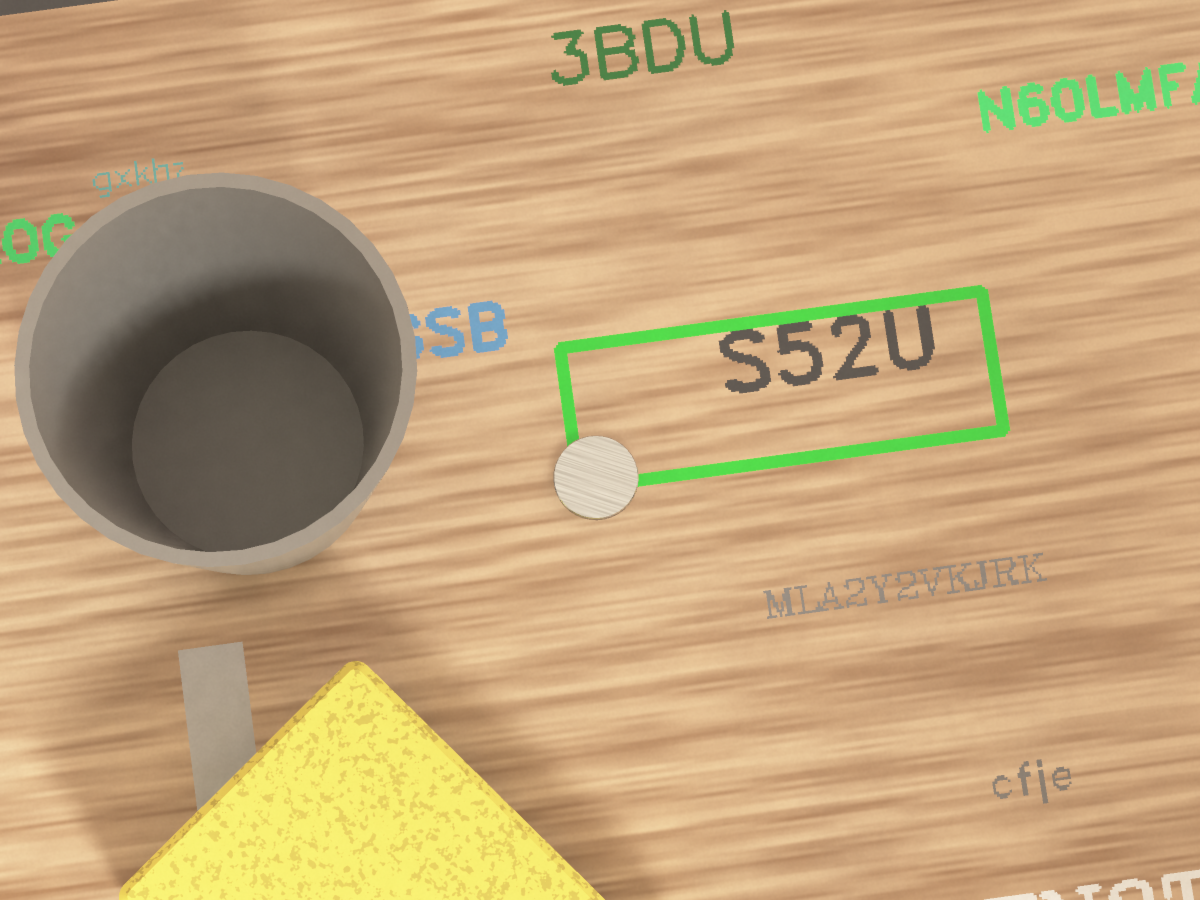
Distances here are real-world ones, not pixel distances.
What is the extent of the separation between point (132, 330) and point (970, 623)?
0.630ft

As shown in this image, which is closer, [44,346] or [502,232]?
[44,346]

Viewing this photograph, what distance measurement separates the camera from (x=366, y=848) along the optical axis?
3.026 feet

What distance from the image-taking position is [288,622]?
97.0 centimetres

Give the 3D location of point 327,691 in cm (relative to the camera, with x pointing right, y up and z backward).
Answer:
(-5.7, -5.0, -92.9)

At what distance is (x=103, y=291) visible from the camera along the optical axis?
3.031 ft

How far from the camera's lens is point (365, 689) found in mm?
929

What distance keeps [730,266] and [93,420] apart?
0.147 meters

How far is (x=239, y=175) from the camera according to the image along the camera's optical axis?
90.3 cm

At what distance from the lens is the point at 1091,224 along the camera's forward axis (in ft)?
3.236

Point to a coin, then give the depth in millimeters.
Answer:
(595, 477), 974 millimeters

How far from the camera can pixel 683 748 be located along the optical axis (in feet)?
3.164

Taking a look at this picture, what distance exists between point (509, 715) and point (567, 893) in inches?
2.29

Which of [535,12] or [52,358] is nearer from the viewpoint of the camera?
[52,358]

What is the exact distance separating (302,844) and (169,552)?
2.93 inches

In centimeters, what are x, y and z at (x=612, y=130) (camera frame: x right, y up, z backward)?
(0.3, 7.1, -99.1)

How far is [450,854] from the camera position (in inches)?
36.30
